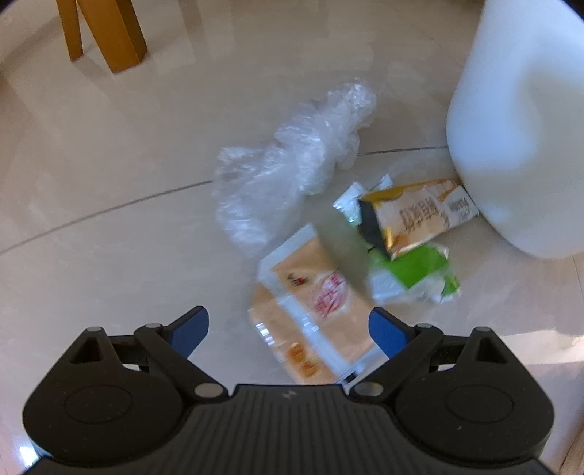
Would you say pixel (416,47) sits under 22 cm away from the camera?
1. No
2. Yes
Answer: 1
Camera-to-pixel (227,265) range?
1. 23.3 cm
2. 10.9 cm
Answer: 1
From the viewpoint of this shot, is pixel (289,93) under 60 cm away?
1. Yes
2. No
Answer: 1
I need to know if pixel (142,205) is closer than 18 cm to the camera.
1. No
2. Yes
Answer: 1
Can you tell how far pixel (212,355) is from the camera?
1. 20.5 cm
2. 10.1 cm
Answer: 1
Quick one: pixel (204,298) or pixel (154,179), which is farther out from the camera?
1. pixel (204,298)
2. pixel (154,179)
Answer: 2
What's the as-the-crow-flies distance from pixel (227,265) to pixel (204,298)?
1. 5.1 cm
2. 10.9 cm
3. 7.5 cm
4. 3.5 cm
Answer: 4
